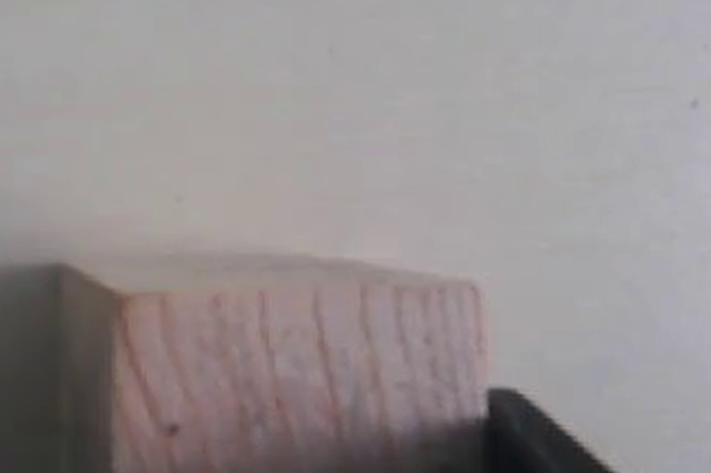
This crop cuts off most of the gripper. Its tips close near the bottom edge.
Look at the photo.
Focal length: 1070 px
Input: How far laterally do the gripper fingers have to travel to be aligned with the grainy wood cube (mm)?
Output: 3 mm right
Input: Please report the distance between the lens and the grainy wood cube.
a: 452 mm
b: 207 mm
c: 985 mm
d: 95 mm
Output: d
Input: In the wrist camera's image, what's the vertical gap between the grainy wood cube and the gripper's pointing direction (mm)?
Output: 19 mm up
